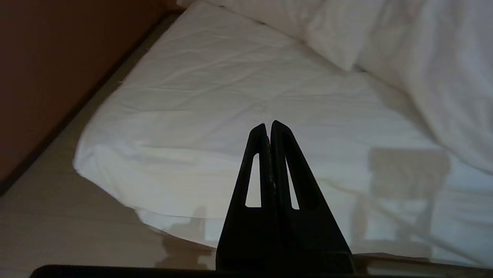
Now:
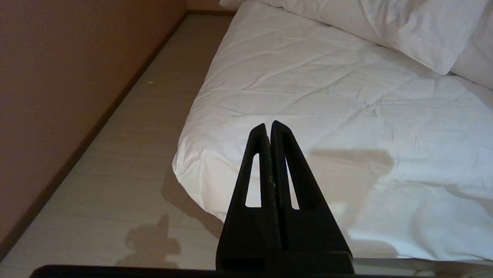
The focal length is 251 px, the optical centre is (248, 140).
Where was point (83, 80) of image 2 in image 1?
[42, 80]
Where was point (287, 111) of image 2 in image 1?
[180, 107]
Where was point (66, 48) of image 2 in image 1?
[22, 47]
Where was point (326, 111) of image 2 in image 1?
[219, 107]
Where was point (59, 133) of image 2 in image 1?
[16, 131]
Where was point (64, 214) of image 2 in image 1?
[17, 209]
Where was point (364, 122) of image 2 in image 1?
[252, 118]
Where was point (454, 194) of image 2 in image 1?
[329, 188]
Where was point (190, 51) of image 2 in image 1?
hidden
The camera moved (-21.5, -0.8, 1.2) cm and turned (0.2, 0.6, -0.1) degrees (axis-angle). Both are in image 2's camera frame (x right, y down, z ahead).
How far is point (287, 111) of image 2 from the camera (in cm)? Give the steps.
Same point in image 1: (180, 107)
Lens distortion: small
With the camera's turn undone = (180, 107) rotated by (-0.2, -0.6, 0.1) degrees = (177, 108)
Parallax in x = 177 - 287 = -110 px
Pixels from centre = 177 - 248 = -71 px
Depth = (focal length * move right - pixels from centre * move ahead) / parallax = (251 * (-21.5) - (-71) * 1.2) / (-110) = (-5396.5 - (-85.2)) / (-110) = -5311.3 / (-110) = 48.3 cm
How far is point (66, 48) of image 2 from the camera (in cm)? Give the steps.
Same point in image 1: (22, 47)
Lens distortion: too large to triangulate
Estimated depth ~ 101.8 cm
